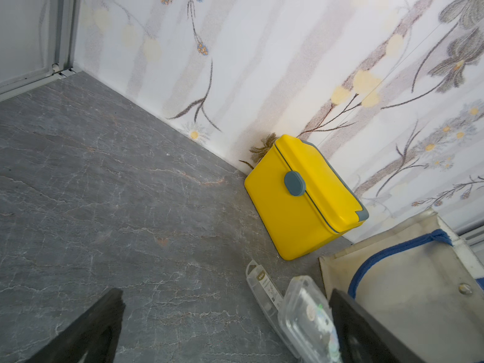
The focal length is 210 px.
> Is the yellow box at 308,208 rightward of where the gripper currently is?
yes
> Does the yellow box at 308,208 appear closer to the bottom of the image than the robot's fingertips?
no
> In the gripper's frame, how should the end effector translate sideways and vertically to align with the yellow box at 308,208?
14.9 cm to the right, 12.0 cm down
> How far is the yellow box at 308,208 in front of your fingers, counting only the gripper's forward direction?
approximately 25.1 cm
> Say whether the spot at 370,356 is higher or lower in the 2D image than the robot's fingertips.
lower
